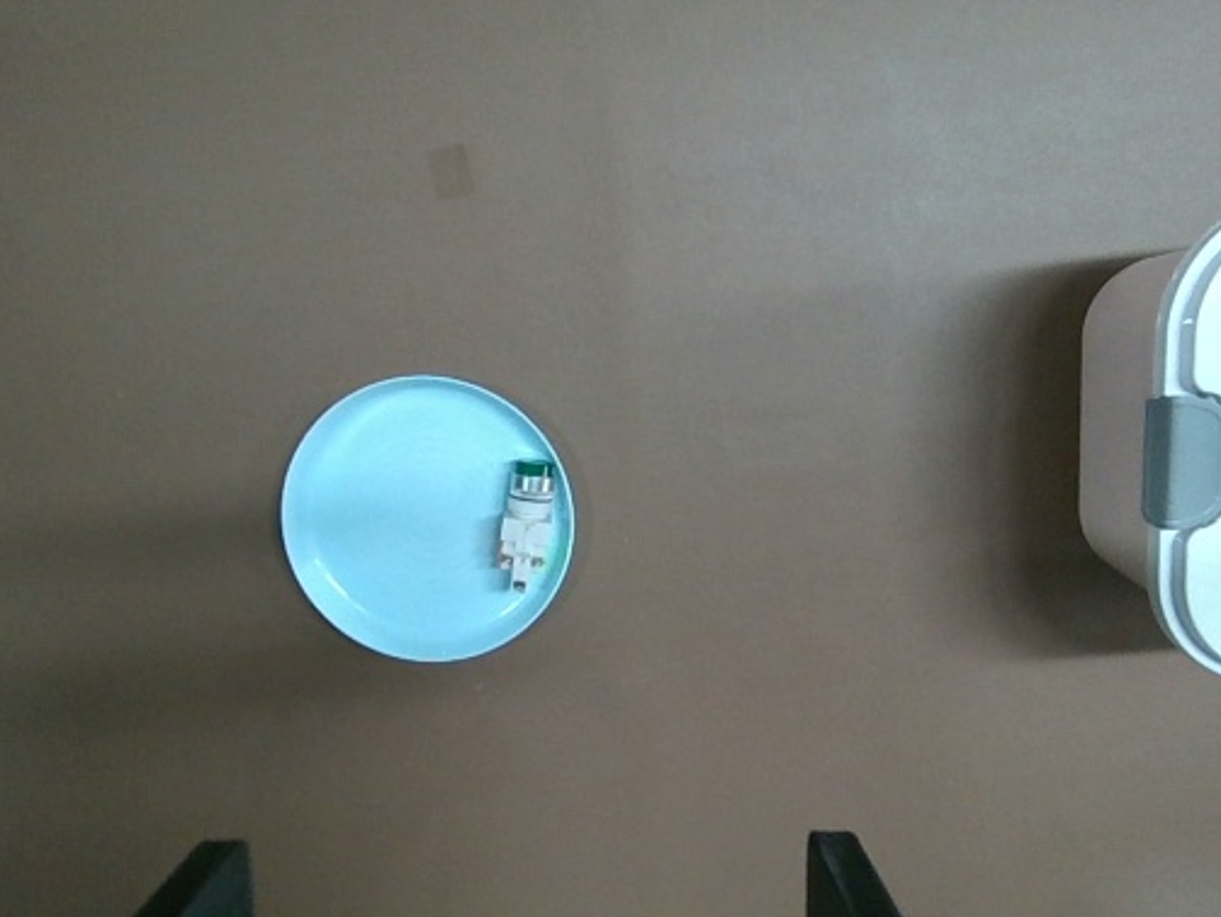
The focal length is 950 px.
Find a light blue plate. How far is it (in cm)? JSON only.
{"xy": [400, 473], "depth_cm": 60.2}
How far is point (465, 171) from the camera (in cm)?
56.9
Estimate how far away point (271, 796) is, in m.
0.65
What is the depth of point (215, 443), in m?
0.60
